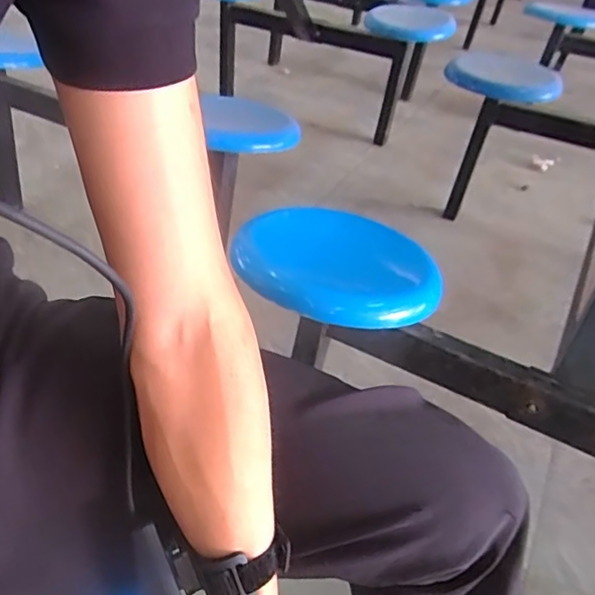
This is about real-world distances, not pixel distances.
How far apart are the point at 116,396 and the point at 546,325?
125.9 cm

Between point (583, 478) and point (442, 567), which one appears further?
point (583, 478)

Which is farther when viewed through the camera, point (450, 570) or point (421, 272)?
point (421, 272)

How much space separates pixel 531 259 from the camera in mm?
1652

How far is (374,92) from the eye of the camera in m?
2.486

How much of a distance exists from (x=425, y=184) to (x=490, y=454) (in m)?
1.648

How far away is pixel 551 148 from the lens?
2297 millimetres

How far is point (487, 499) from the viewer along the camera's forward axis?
36.8cm

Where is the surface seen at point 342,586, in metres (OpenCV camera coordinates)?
(0.067, 0.439, 0.778)

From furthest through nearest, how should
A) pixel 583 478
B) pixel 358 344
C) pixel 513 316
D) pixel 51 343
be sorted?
pixel 513 316, pixel 583 478, pixel 358 344, pixel 51 343

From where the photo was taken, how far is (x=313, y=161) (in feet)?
6.748

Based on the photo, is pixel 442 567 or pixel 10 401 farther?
pixel 442 567

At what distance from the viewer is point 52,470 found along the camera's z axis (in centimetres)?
32.6

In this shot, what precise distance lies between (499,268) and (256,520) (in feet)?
4.733

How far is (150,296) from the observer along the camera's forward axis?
0.891 ft

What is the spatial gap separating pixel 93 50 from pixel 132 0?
0.026m

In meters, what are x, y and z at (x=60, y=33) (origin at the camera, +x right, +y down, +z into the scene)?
(-0.108, -0.117, 0.247)

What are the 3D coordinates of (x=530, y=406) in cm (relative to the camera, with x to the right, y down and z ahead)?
(29.2, 14.4, 72.1)

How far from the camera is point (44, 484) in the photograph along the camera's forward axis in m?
0.322

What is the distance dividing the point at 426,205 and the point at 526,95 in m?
0.406

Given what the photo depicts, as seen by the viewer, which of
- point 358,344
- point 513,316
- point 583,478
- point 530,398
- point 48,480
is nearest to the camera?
point 48,480

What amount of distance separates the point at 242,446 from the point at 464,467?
168mm

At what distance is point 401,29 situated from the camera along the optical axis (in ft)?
6.536
